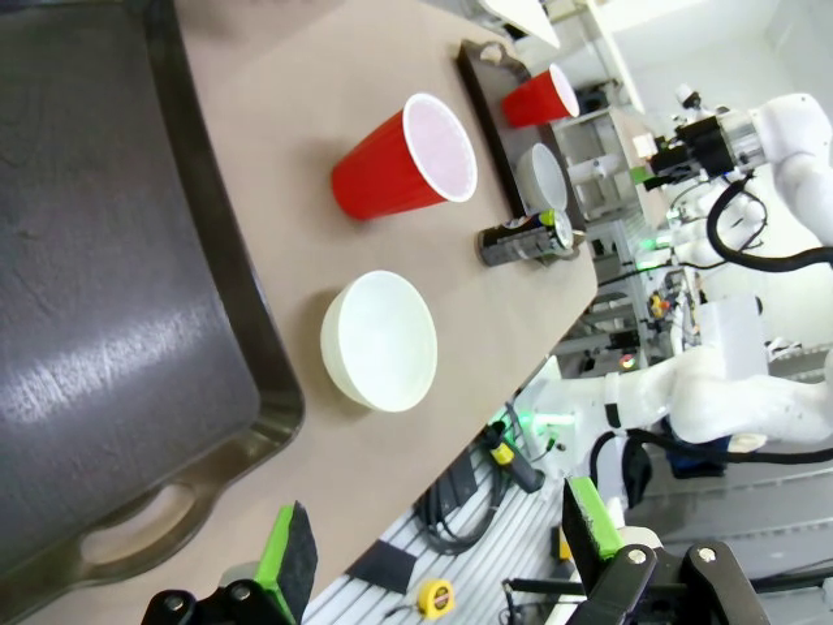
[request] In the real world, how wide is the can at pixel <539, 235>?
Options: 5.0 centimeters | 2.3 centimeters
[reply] 5.0 centimeters
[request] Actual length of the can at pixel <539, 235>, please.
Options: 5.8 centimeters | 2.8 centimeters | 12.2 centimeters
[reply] 12.2 centimeters
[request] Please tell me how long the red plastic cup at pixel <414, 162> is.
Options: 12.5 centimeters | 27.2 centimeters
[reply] 12.5 centimeters
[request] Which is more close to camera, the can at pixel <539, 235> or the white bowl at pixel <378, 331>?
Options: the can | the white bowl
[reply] the white bowl
